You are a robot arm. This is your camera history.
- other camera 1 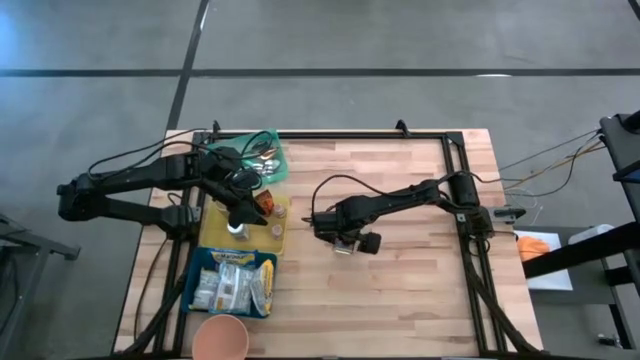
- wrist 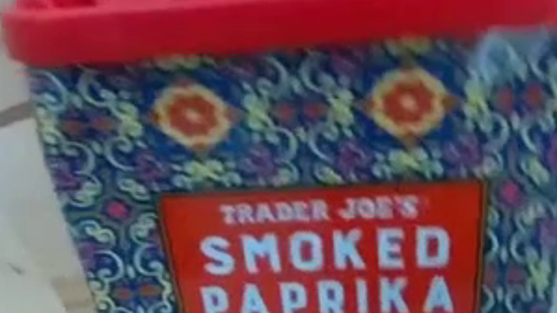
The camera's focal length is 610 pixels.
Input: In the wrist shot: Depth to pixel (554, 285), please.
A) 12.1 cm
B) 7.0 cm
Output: B
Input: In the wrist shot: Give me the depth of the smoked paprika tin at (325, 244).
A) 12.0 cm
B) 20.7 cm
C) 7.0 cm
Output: C
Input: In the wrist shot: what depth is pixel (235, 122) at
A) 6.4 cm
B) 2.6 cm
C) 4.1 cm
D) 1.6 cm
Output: A
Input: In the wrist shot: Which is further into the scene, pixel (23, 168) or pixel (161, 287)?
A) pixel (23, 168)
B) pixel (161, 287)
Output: A
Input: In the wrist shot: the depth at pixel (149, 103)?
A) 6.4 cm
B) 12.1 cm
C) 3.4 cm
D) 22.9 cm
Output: A
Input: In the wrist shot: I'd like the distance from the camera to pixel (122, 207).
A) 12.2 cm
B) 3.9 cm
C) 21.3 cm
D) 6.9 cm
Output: D
